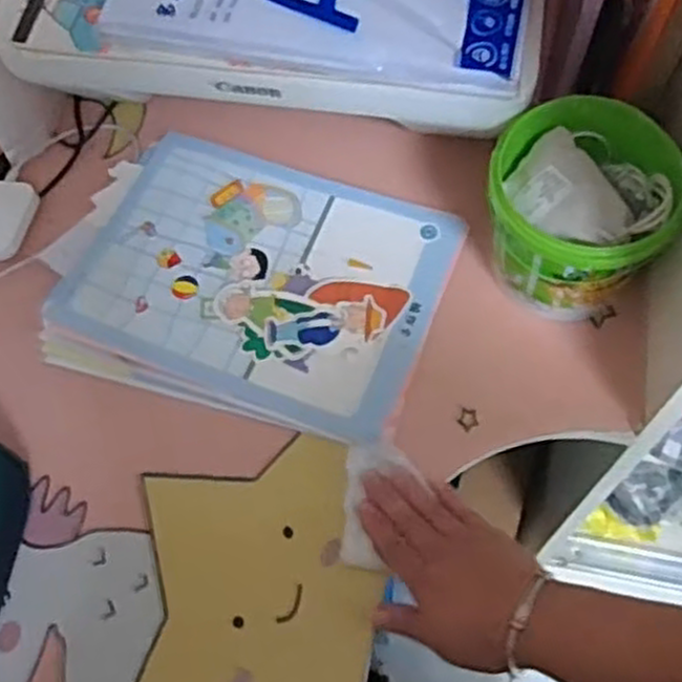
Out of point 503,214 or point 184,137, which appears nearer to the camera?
point 503,214

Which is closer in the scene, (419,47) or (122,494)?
(419,47)

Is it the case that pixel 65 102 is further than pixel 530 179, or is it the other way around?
pixel 65 102

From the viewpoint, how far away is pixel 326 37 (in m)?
0.56

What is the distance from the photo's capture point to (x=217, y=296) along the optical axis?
657 mm

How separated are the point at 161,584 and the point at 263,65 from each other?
0.38 m

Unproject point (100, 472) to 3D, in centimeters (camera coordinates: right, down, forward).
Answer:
(-18.3, 10.0, 61.9)

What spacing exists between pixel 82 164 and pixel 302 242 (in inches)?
9.03

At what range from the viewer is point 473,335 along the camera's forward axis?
64.9 cm

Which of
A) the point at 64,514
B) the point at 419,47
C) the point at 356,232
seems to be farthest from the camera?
the point at 356,232

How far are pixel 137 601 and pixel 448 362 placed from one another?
0.29 meters

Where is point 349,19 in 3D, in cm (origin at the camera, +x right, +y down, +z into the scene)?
(0.6, -22.4, 55.7)

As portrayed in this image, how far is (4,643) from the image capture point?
0.57m

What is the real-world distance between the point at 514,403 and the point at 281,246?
23.0 cm

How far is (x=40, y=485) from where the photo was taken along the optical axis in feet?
2.02

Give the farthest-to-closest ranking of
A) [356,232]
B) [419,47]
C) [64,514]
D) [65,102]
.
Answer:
1. [65,102]
2. [356,232]
3. [64,514]
4. [419,47]

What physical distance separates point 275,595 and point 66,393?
0.748 feet

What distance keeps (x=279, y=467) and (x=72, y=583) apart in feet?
0.55

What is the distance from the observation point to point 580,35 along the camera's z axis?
0.60 m

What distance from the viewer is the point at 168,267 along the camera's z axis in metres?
0.67

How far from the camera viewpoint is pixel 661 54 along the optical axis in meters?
0.58

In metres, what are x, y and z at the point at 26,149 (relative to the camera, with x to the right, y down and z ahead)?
(-0.285, -0.174, 0.730)

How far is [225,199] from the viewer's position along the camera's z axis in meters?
0.70
